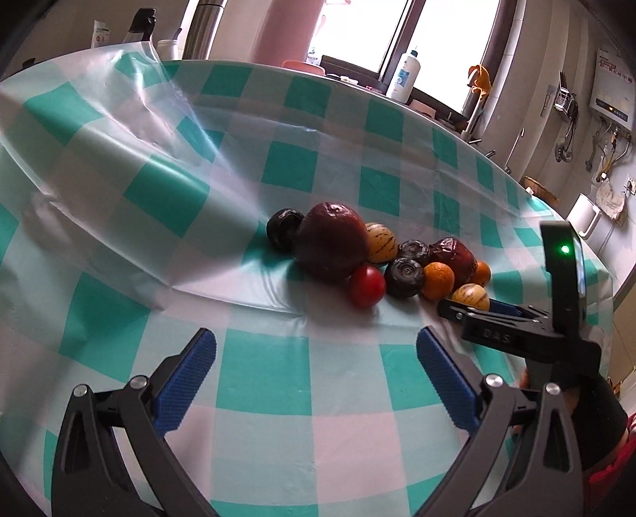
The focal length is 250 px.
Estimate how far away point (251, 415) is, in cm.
11.5
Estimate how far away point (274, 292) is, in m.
0.190
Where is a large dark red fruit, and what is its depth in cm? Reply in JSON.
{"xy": [332, 241], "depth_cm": 18.4}
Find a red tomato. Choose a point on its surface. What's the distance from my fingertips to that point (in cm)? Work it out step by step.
Where the fingertips would meet: pixel (316, 325), depth ≈ 13.1 cm
Red tomato: pixel (367, 286), depth ≈ 19.4 cm
Ahead = object depth - fingertip depth = 19.4 - 13.1 = 6.3 cm
Right of the fingertips ≈ 4.1 cm
Down from the fingertips ≈ -1.5 cm
Total distance = √(ahead² + right² + down²) = √(6.3² + 4.1² + (-1.5)²) = 7.7 cm
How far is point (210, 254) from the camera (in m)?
0.180
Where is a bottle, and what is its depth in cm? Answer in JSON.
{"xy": [402, 81], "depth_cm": 73.0}
